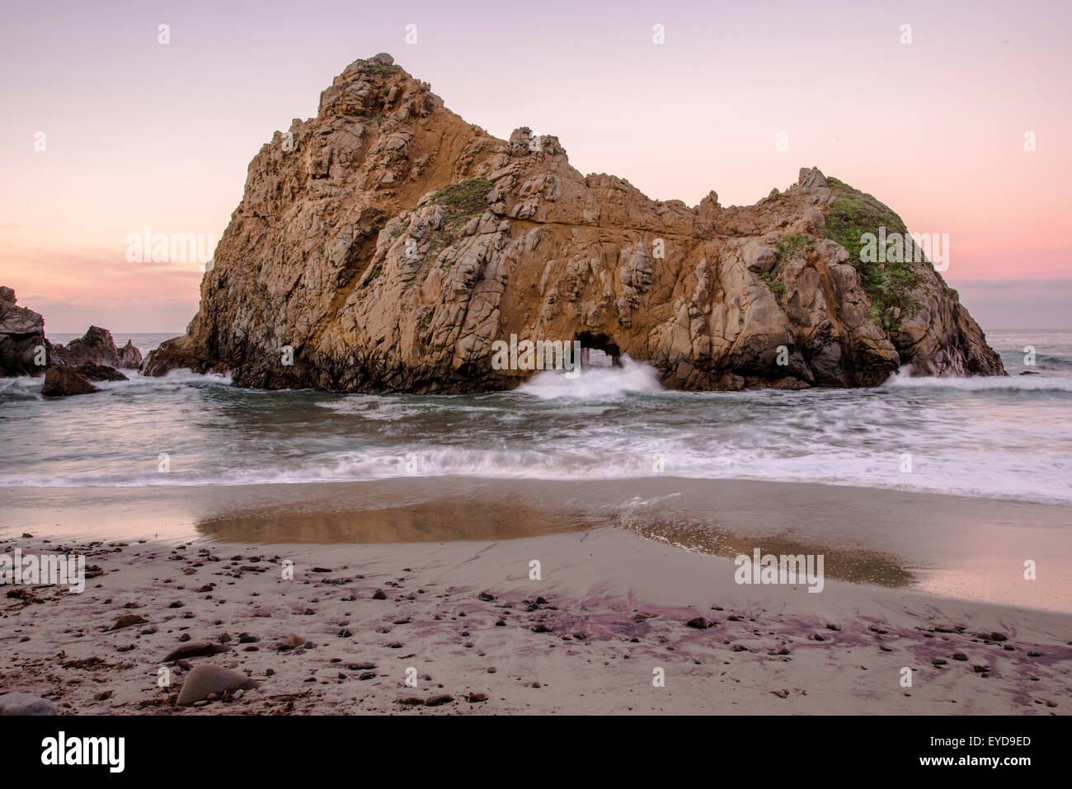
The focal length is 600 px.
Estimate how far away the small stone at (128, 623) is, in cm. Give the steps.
Edges: (110, 629), (148, 621)
Actual span ~ 26.9 cm
Span in pixels = sqrt((148 - 110)**2 + (629 - 621)**2) = 39 px
Depth = focal length * actual span / span in pixels = 600 * 26.9 / 39 = 413.8 cm
